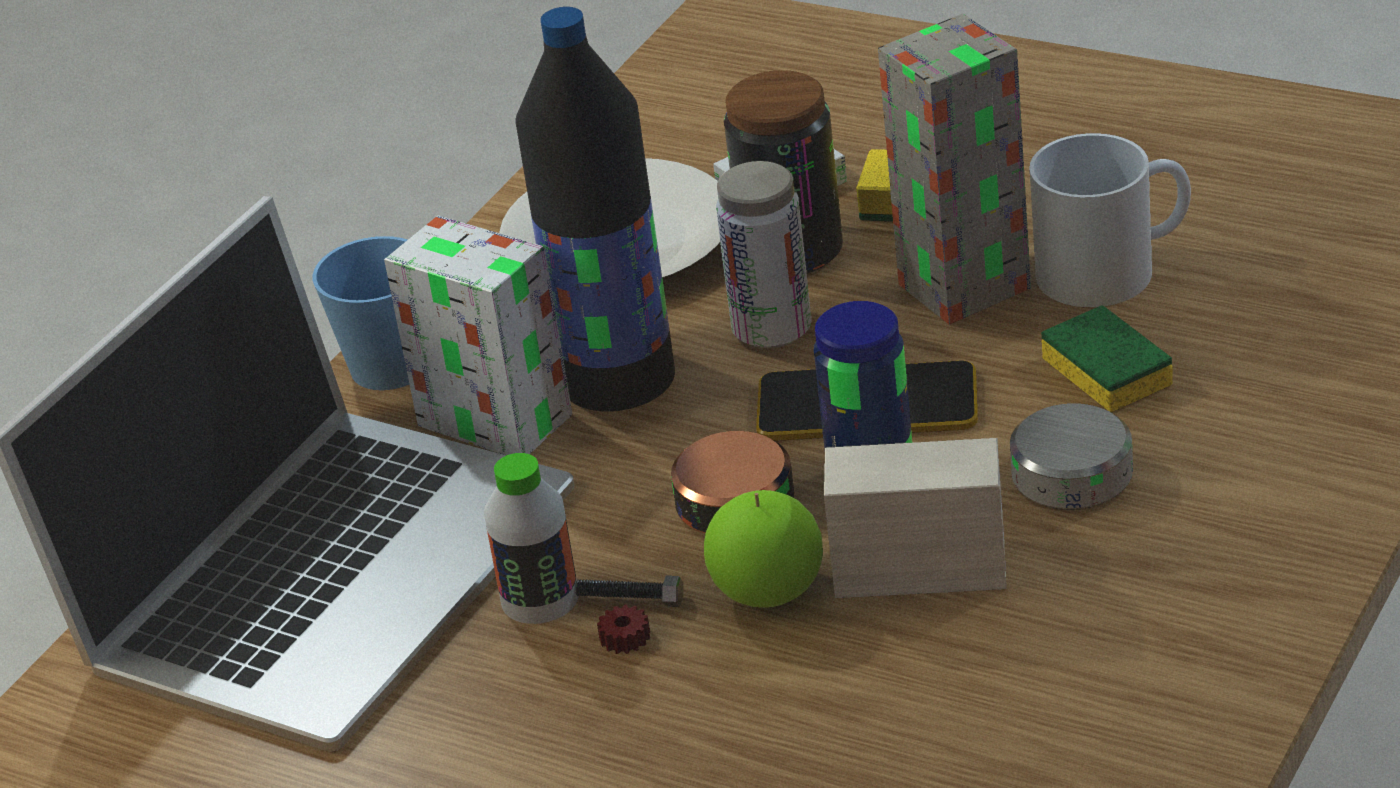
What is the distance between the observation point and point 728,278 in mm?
2372

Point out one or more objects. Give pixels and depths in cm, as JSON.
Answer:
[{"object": "jar", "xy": [763, 254], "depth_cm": 233.9}, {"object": "mug", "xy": [1097, 218], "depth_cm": 234.6}]

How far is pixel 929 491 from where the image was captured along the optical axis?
2.092 m

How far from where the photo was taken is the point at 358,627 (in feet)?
7.100

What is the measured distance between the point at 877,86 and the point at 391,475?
0.629m

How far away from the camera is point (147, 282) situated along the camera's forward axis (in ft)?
12.187

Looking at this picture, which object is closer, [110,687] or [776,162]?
[110,687]

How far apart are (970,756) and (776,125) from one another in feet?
1.917

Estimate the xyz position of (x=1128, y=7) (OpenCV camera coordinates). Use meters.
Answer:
(0.539, -0.486, 3.978)

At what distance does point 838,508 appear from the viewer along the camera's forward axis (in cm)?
210.4

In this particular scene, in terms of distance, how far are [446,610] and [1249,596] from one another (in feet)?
1.783

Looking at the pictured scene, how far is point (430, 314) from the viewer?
228.1cm

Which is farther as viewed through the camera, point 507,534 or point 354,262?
point 354,262

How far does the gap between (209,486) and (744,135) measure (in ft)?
1.604

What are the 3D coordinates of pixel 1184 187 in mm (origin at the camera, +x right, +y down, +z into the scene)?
(368, -157, 2402)

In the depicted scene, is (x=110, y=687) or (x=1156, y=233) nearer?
(x=110, y=687)

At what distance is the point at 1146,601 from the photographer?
2.114 metres

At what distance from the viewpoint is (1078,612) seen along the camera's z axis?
2.112m
